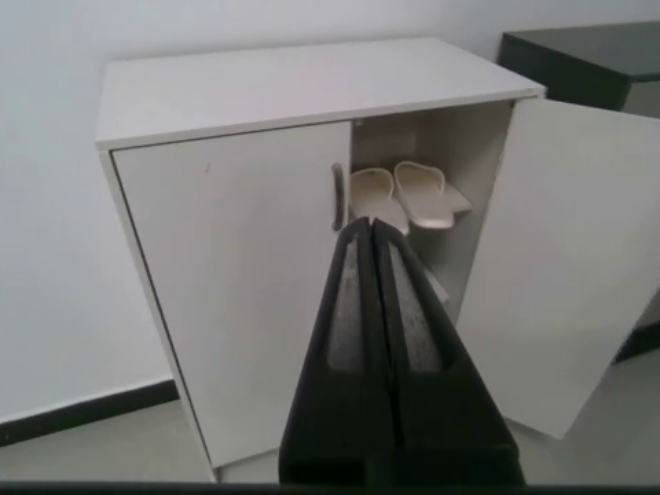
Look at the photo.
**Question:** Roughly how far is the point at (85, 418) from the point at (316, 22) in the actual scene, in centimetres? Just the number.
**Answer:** 82.0

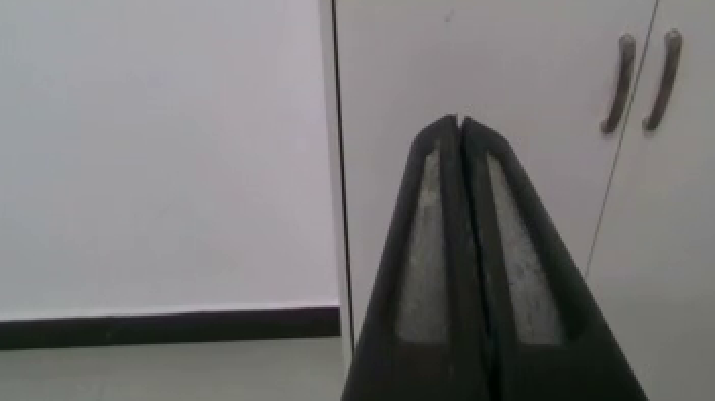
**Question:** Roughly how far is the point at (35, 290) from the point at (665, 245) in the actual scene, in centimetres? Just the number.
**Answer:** 79.5

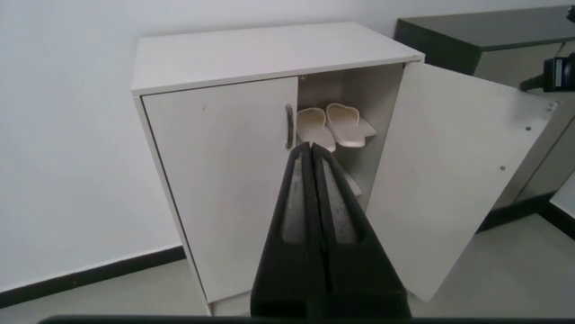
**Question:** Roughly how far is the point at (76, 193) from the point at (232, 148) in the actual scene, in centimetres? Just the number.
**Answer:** 47.5

